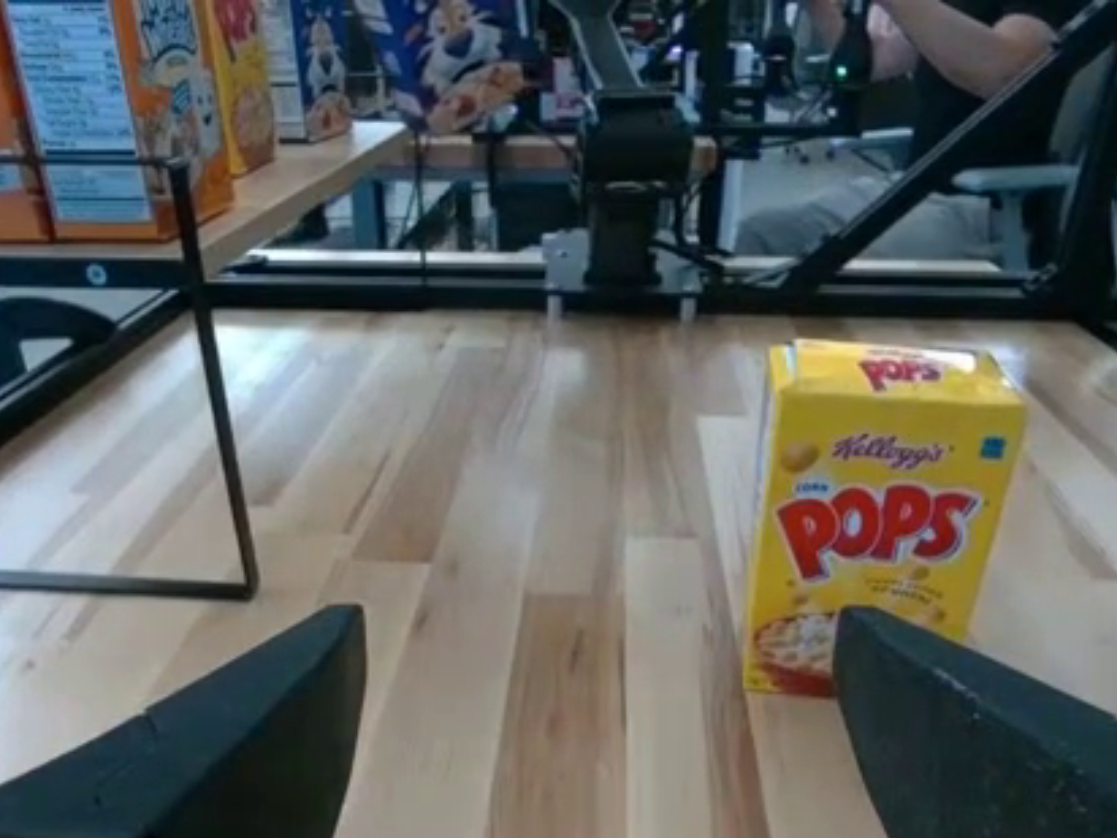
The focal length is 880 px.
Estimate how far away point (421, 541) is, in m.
0.425
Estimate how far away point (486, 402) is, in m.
0.569
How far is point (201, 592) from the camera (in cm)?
38.3
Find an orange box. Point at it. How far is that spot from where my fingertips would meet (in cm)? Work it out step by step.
Where the fingertips would meet: at (613, 650), depth ≈ 11.0 cm
Orange box: at (112, 58), depth ≈ 29.4 cm
Forward = object depth - fingertip depth = 29.4 - 11.0 = 18.4 cm
Right of the fingertips ≈ -15.2 cm
Down from the fingertips ≈ -16.7 cm
Total distance = √(forward² + right² + down²) = √(18.4² + (-15.2)² + (-16.7)²) = 29.1 cm
